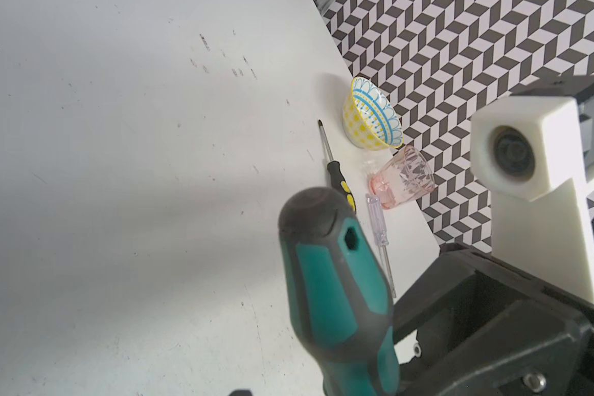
Operator: How much reach is still needed along the approach axis to get level with the black-and-yellow screwdriver seen at <339, 176>? Answer in a sentence.
Robot: I'd say 0.367 meters.
Operator: Work out how far left or right the black-and-yellow screwdriver seen at <339, 176> is from the claw. Tell me briefly.
Robot: Estimate: 0.004 meters to the left.
